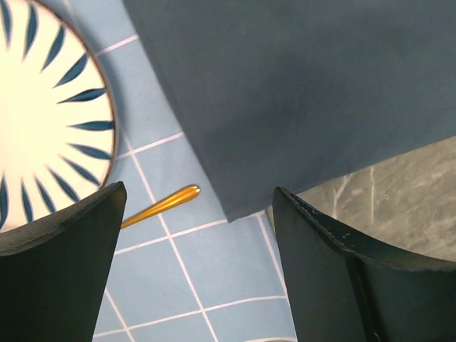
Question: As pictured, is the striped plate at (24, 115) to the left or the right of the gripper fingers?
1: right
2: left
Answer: 2

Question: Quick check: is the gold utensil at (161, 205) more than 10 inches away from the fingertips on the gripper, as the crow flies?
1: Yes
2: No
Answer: 2

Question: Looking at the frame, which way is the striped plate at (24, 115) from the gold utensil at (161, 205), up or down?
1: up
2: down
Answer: 1

